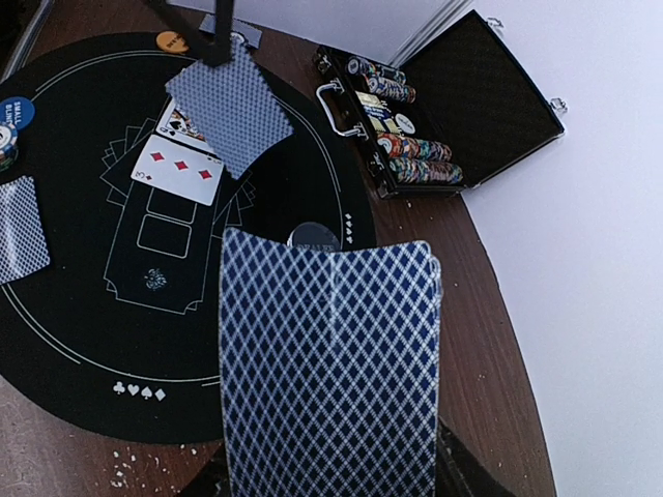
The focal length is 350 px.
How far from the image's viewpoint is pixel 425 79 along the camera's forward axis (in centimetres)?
62.9

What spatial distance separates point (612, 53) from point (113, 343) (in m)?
0.757

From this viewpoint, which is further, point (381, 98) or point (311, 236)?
point (381, 98)

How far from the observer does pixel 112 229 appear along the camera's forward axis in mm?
257

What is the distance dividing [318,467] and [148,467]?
0.218 m

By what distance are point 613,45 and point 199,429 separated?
0.755 meters

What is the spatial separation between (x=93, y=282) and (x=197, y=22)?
1.383 feet

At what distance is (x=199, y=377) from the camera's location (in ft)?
0.825

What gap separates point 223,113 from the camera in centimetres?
22.5

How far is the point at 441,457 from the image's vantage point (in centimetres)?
6.8

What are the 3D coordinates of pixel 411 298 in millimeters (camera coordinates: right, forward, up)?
(18, 83, -13)

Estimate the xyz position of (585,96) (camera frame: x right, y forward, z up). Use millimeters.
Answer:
(415, 446, 247)

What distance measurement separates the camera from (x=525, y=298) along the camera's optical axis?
0.544 m

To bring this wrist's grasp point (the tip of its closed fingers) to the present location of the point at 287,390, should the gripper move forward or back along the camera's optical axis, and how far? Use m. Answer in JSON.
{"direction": "back", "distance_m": 0.019}

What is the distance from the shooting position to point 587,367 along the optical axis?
1.470ft

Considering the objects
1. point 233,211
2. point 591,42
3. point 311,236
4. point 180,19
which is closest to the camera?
point 180,19

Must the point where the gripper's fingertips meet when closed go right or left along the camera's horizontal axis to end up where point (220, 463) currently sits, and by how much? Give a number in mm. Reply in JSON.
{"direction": "left", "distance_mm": 28}

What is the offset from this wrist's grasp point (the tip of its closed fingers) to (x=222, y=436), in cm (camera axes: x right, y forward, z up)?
(-9.1, 14.7, -9.5)

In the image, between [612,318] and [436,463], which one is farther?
[612,318]

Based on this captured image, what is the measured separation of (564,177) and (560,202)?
4.2cm

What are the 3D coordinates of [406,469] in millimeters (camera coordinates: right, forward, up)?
(16, 70, -52)

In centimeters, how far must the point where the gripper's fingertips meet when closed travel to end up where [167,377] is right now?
20.1

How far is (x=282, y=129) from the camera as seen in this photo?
254 mm

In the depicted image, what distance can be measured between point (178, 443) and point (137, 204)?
0.205m

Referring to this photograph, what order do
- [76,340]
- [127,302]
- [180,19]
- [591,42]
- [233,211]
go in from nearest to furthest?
[180,19] → [76,340] → [127,302] → [233,211] → [591,42]

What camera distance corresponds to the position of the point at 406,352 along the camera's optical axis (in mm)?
79

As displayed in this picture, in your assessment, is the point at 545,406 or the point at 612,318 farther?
the point at 545,406
